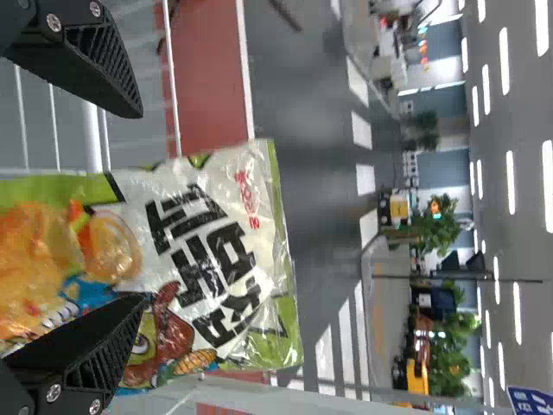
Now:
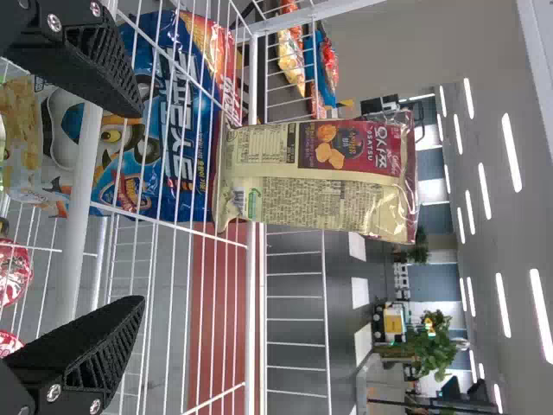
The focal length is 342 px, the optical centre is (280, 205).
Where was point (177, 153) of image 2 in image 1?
out of view
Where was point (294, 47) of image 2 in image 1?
out of view
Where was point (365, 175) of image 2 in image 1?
out of view
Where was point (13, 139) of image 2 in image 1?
out of view
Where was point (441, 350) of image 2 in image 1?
[445, 230]
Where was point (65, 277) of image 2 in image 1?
out of view
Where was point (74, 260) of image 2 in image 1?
out of view
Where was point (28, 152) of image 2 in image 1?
out of view
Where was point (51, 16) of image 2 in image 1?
on the gripper
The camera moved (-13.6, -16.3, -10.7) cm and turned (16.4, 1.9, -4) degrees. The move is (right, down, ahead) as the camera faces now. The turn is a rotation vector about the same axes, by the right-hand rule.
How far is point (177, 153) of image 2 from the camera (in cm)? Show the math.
Match in image 1: out of view, so can't triangulate
Estimated depth ≈ 41.1 cm
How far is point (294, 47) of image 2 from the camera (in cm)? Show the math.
Match in image 1: out of view, so can't triangulate
Estimated depth ≈ 116.1 cm
